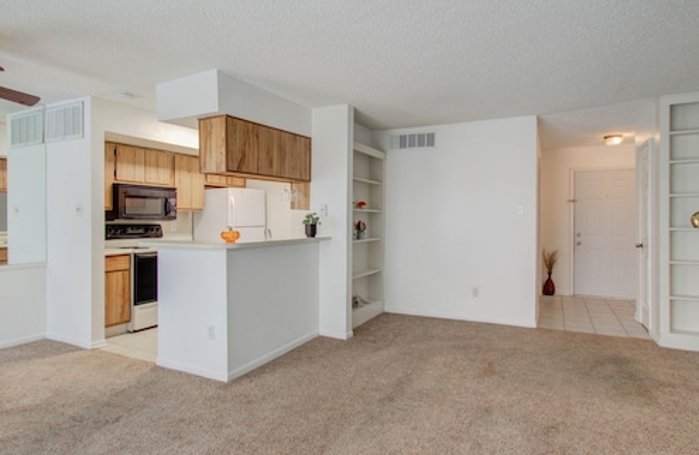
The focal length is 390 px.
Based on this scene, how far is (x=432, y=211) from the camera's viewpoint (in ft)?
17.0

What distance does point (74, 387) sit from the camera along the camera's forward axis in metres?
3.06

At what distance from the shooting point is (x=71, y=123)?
4080mm

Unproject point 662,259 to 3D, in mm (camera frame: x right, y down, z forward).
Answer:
(3159, 318, 3866)

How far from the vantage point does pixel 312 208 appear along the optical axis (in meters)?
4.44

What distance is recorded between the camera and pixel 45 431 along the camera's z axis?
7.96ft

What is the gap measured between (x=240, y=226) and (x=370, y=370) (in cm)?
293

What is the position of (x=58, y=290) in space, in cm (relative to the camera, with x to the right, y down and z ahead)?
(-309, 66, 428)

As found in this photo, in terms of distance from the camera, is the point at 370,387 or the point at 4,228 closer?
the point at 370,387

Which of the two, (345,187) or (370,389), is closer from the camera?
(370,389)

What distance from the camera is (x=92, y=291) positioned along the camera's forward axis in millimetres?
4026

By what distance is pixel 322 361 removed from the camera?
11.7 feet

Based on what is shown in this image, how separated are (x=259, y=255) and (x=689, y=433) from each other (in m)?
3.21

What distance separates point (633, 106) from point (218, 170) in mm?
4257

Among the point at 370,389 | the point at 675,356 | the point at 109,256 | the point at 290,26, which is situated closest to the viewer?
the point at 290,26

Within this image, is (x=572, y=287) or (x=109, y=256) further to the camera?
(x=572, y=287)

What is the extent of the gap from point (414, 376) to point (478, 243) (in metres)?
2.27

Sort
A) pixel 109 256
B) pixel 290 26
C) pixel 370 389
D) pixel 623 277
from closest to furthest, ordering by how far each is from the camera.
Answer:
pixel 290 26 < pixel 370 389 < pixel 109 256 < pixel 623 277

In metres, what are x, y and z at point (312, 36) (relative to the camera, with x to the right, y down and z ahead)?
(-0.23, -1.24, 2.52)

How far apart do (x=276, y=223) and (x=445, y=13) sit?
4251 millimetres

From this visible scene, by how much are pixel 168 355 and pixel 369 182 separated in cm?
300

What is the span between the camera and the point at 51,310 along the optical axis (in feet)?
14.3

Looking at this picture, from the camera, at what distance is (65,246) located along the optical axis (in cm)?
420
